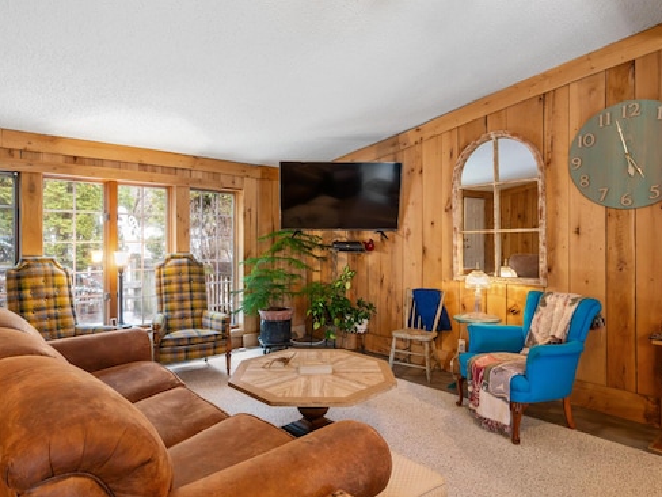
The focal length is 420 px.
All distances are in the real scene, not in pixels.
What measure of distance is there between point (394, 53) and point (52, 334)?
11.6ft

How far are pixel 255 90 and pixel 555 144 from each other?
8.33 ft

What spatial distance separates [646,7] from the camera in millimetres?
2745

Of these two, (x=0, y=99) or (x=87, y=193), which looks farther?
(x=87, y=193)

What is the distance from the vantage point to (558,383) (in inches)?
112

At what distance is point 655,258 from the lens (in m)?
3.07

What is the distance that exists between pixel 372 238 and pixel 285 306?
147 cm

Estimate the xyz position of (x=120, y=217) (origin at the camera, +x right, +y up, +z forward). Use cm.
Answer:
(-223, 33, 438)

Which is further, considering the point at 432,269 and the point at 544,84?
the point at 432,269

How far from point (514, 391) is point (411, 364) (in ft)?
4.74

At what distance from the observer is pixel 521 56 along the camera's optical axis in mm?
3238

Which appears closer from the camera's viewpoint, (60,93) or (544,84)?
(60,93)

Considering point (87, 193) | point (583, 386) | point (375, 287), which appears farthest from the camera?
point (375, 287)

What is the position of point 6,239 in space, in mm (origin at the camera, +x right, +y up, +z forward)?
(-2907, 82, 3688)

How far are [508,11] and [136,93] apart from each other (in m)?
2.66

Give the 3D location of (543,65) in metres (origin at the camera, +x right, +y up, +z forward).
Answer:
(1.75, 1.51, 3.45)

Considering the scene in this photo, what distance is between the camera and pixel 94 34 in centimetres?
235

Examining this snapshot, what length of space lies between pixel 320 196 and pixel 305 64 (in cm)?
191

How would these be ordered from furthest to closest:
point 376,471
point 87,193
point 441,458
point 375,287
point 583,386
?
point 375,287, point 87,193, point 583,386, point 441,458, point 376,471

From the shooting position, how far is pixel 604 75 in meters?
3.27

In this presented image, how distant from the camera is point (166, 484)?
3.17ft

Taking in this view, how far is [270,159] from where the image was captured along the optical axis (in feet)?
17.1

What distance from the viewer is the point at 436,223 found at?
439 centimetres
